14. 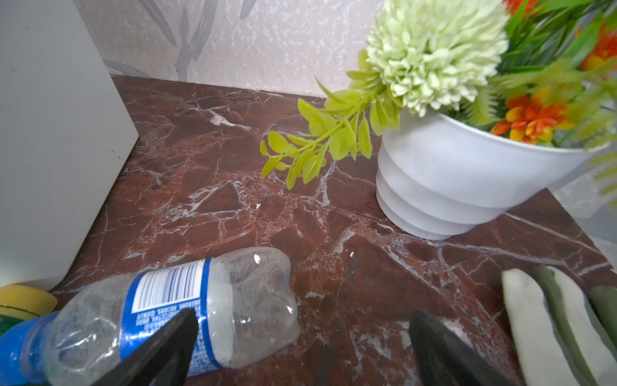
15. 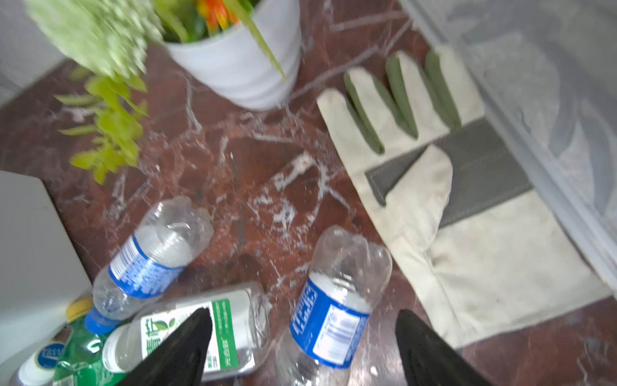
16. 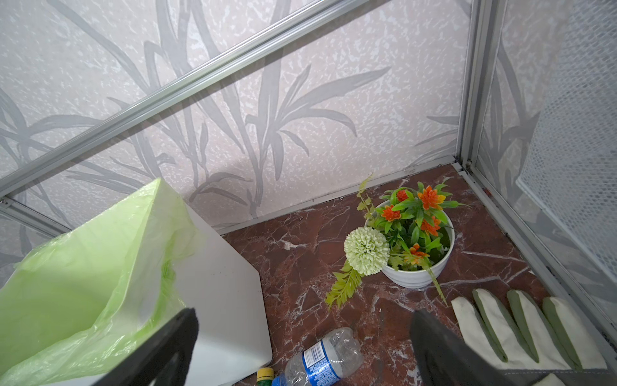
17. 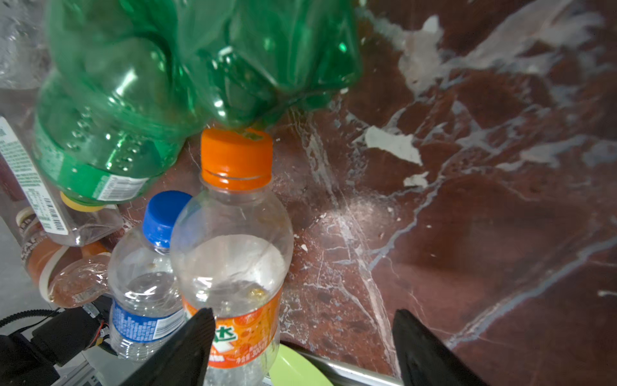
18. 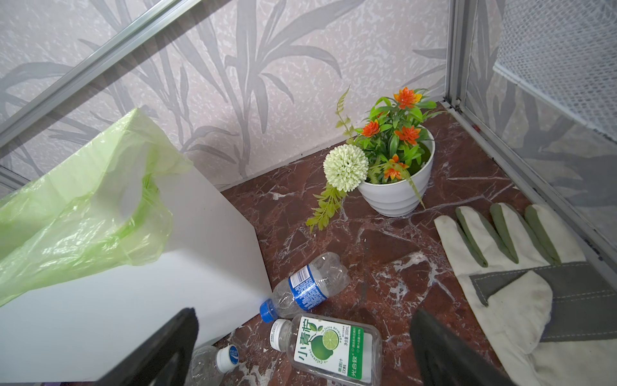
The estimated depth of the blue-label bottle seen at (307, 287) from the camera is 33.6 cm.
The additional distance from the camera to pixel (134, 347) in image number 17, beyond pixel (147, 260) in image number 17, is 2.7 cm.
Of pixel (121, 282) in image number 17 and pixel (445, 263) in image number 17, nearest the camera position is pixel (445, 263) in image number 17.
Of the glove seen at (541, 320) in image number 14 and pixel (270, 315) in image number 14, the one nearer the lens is pixel (270, 315) in image number 14.
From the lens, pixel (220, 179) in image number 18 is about 70.7 cm away.
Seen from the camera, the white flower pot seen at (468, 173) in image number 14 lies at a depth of 13.2 cm.
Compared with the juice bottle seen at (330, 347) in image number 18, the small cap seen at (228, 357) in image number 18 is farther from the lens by 4.7 cm.
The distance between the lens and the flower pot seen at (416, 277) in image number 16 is 32.0 cm.
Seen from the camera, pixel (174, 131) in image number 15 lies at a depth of 27.9 cm.
